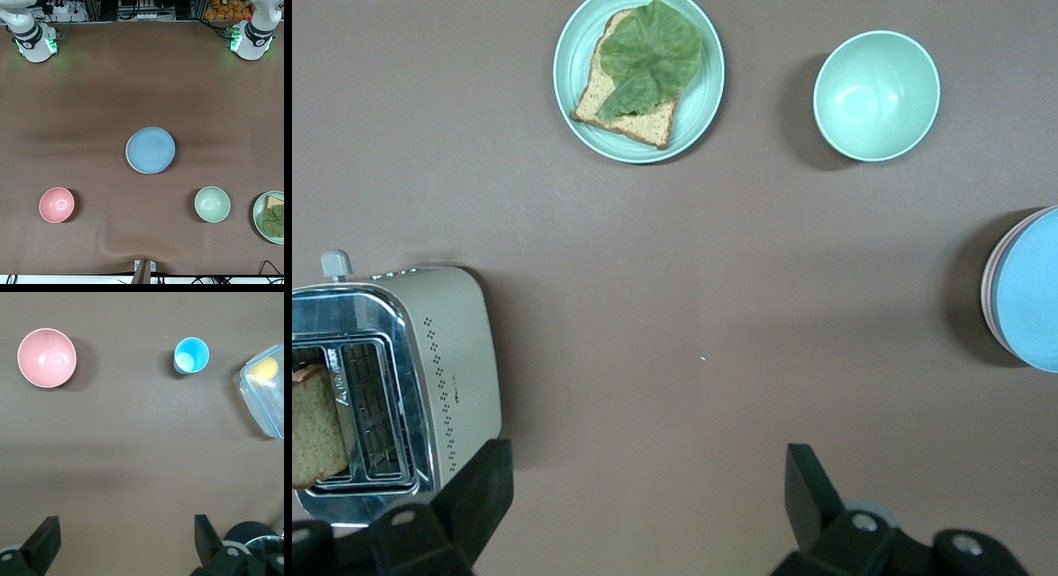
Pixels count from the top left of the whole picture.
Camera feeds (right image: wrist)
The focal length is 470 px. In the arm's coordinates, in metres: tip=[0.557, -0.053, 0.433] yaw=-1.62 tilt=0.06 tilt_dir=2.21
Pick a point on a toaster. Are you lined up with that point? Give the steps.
Toaster: at (395, 390)
Where the gripper would land: (685, 299)
Gap right in the image ≈ -0.277 m
Gap up in the image ≈ -0.060 m
Image right, in the arm's axes = (cos(yaw), sin(yaw)) = (cos(-1.62), sin(-1.62)) = (-0.049, -0.999)
Image up, in the arm's axes = (-sin(yaw), cos(yaw)) = (0.999, -0.049)
Move = gap right × image right + gap up × image up = -0.277 × (-0.049, -0.999) + (-0.060) × (0.999, -0.049) = (-0.046, 0.280) m
Goal = tip + move = (0.557, -0.053) + (-0.046, 0.280) = (0.511, 0.227) m
Length of the move = √((-0.046)² + 0.280²) = 0.284 m
Lined up (within 0.02 m)? 0.284 ≥ 0.02, so no
